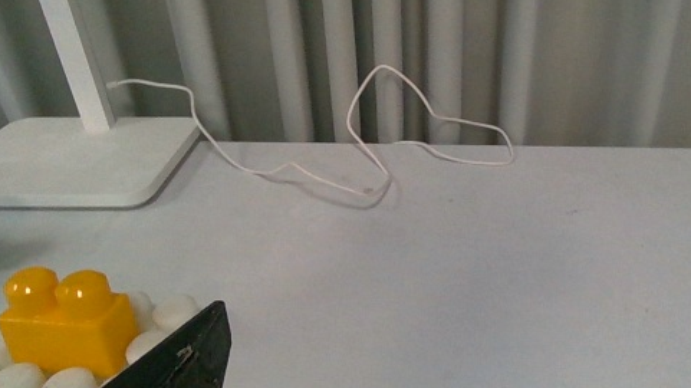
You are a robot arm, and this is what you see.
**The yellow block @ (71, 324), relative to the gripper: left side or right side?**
Left

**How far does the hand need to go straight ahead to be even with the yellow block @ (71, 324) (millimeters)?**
146mm

